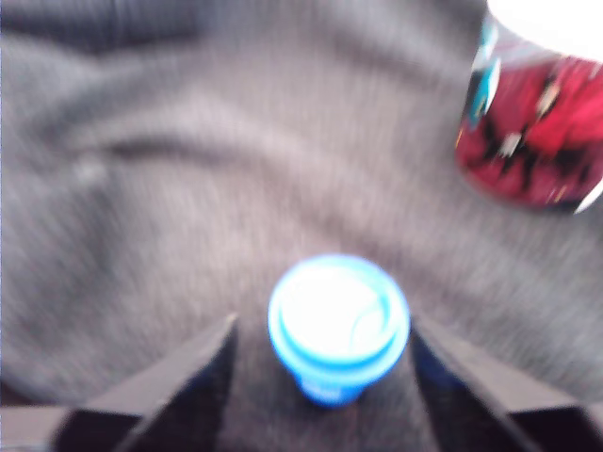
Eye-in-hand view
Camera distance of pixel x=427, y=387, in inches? 4.5
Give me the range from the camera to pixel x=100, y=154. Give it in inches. 8.8
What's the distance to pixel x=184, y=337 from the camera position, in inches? 6.4
